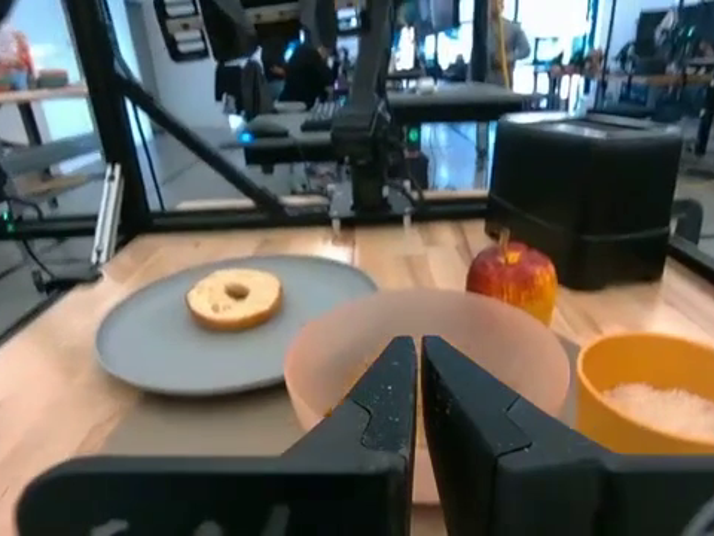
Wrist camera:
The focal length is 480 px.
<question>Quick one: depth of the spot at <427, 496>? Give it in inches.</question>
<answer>10.0</answer>
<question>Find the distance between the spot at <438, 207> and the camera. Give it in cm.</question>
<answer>75.5</answer>
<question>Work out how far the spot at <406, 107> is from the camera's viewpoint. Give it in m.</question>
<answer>1.173</answer>
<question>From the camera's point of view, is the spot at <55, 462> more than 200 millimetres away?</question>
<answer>Yes</answer>
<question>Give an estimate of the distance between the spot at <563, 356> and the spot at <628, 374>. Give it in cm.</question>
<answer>4.6</answer>
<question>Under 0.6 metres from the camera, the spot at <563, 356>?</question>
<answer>Yes</answer>
